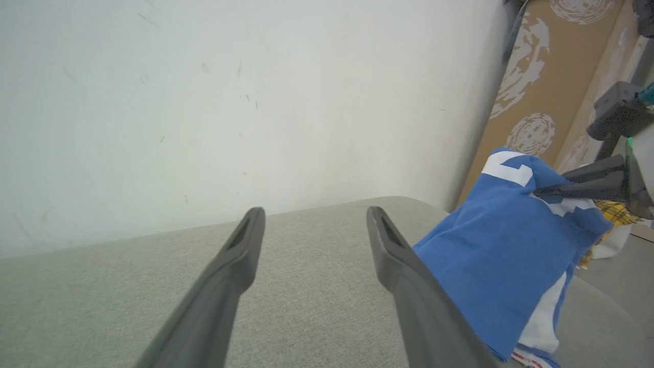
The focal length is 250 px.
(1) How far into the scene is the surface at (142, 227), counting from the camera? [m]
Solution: 0.505 m
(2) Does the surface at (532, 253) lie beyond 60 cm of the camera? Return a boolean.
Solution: False
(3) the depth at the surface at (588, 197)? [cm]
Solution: 25.4 cm
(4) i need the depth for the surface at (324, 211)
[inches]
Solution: 18.1 in
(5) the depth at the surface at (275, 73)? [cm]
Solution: 51.9 cm
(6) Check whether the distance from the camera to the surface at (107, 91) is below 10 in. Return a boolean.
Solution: False
